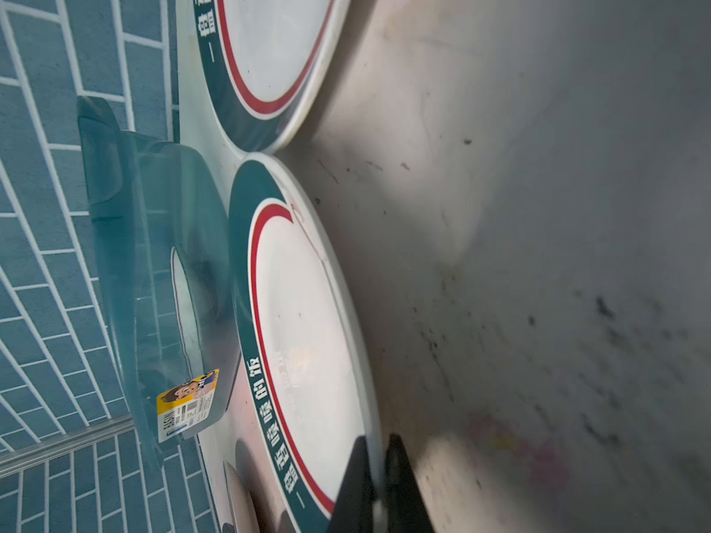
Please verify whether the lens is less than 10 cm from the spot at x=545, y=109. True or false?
true

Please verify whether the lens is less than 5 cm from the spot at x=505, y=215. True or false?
false

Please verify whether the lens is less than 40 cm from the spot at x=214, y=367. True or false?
true

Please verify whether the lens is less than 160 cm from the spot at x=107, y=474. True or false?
true

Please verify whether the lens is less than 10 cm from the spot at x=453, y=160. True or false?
true

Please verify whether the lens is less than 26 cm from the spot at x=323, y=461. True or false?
true

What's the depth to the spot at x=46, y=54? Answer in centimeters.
33.1

